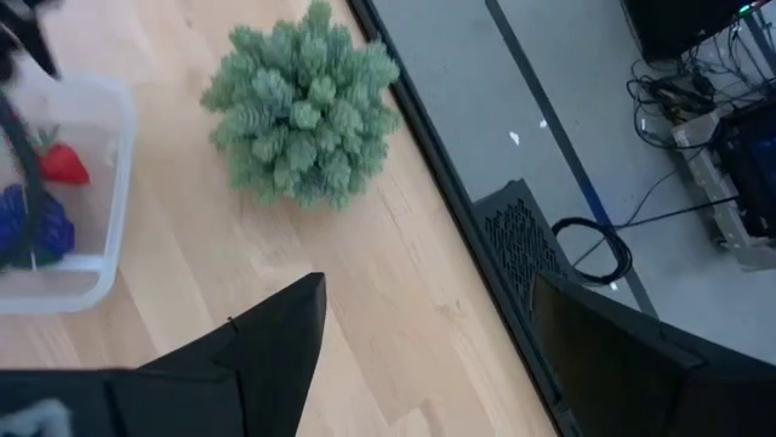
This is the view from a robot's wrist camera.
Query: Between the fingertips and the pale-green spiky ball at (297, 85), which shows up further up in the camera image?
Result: the pale-green spiky ball at (297, 85)
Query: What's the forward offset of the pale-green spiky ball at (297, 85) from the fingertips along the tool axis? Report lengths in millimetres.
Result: 195
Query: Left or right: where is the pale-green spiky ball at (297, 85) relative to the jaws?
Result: left
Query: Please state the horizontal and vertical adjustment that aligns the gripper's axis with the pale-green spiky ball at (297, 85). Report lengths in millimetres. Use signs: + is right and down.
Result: [-76, -48]
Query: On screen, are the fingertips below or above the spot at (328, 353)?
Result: above
